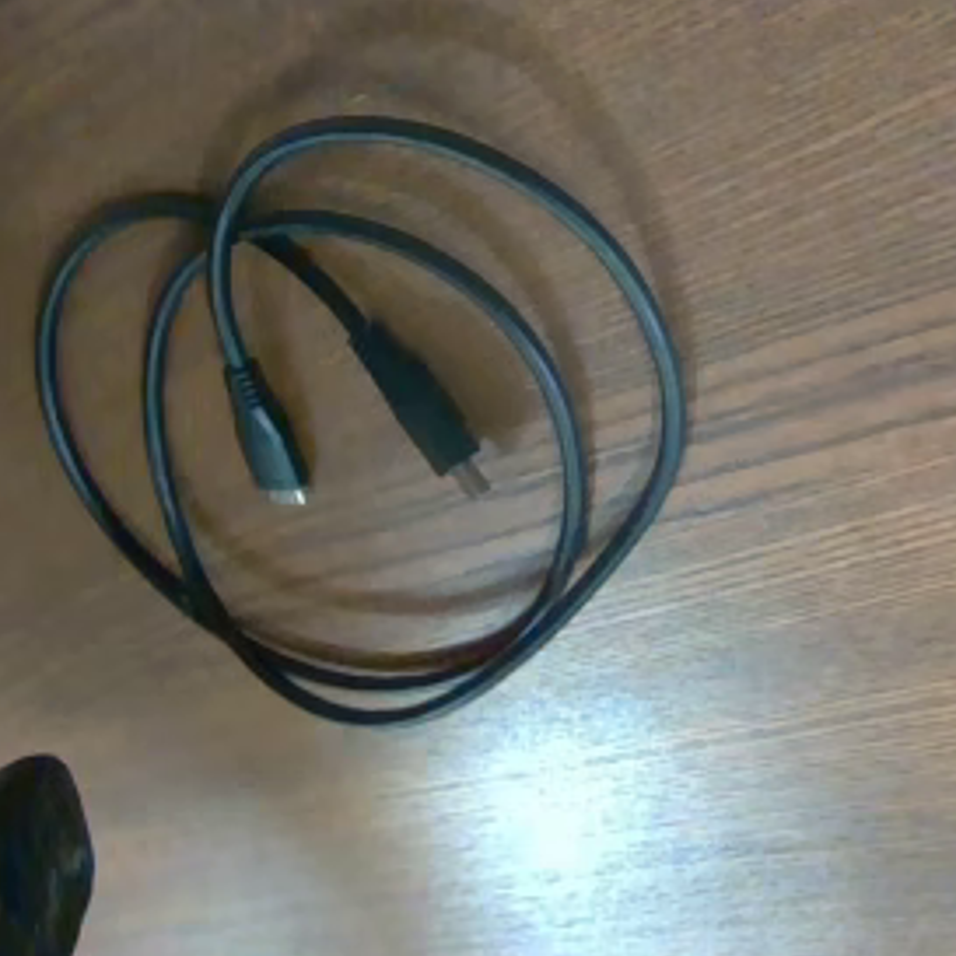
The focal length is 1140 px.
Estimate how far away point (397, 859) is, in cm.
39.0
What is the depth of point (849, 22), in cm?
22.3
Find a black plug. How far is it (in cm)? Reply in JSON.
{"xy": [414, 393], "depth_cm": 28.5}
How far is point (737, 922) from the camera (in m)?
0.346
